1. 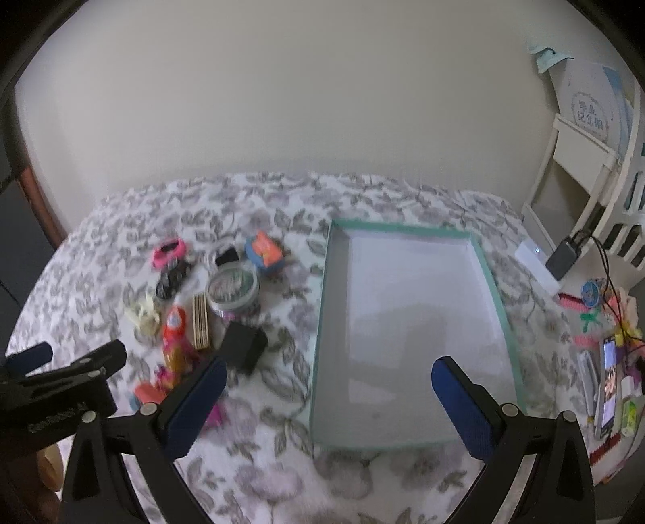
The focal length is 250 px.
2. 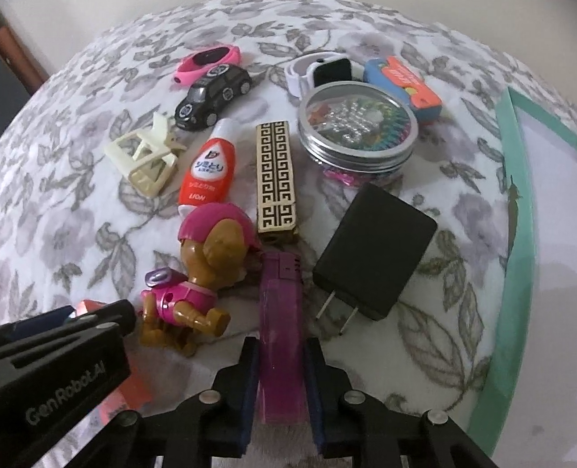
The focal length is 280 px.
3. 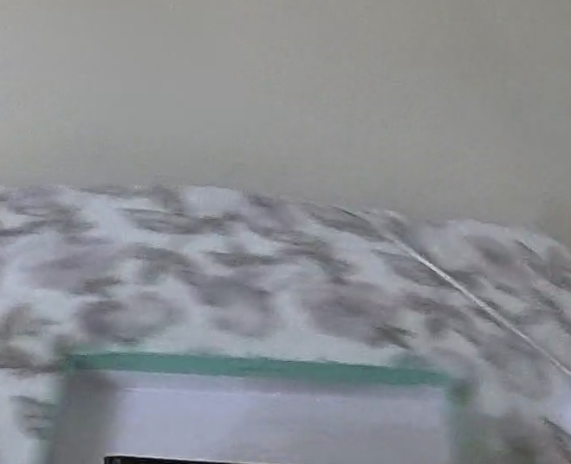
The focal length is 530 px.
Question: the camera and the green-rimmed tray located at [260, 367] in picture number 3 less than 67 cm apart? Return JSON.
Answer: {"estimate": true}

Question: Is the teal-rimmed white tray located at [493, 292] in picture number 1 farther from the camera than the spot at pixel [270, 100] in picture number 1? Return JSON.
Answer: {"estimate": false}

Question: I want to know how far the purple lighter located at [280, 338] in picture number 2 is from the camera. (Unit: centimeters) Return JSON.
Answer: {"estimate_cm": 10.9}

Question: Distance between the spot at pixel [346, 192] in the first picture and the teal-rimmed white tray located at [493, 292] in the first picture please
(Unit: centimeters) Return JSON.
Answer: {"estimate_cm": 32.0}

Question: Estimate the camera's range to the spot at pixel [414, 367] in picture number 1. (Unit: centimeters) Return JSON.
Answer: {"estimate_cm": 25.0}

